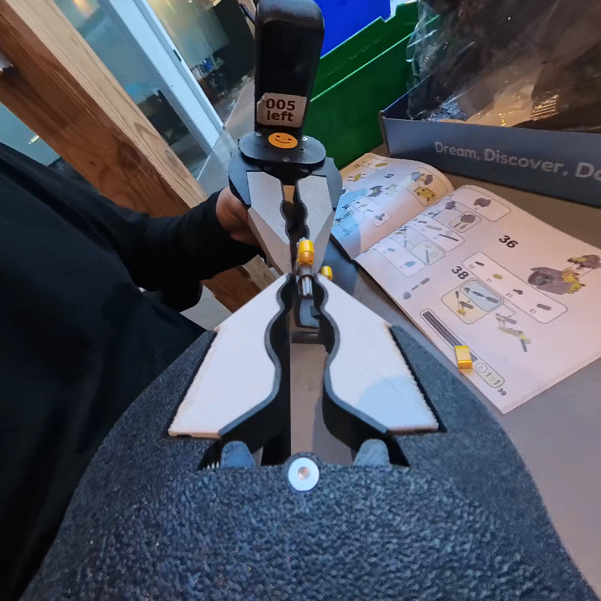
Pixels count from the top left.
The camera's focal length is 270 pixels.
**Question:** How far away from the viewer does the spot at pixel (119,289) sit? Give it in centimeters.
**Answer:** Roughly 27.1 cm from the viewpoint.

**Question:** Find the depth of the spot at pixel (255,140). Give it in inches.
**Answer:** The spot at pixel (255,140) sits about 9.0 in away.

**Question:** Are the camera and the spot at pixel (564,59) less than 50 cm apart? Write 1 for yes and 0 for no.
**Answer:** 1

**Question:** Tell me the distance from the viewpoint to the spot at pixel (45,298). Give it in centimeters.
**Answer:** Approximately 20.9 cm.

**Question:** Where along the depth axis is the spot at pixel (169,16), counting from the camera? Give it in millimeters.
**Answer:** It's about 4221 mm away.

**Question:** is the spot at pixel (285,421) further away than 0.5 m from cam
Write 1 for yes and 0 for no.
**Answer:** 0

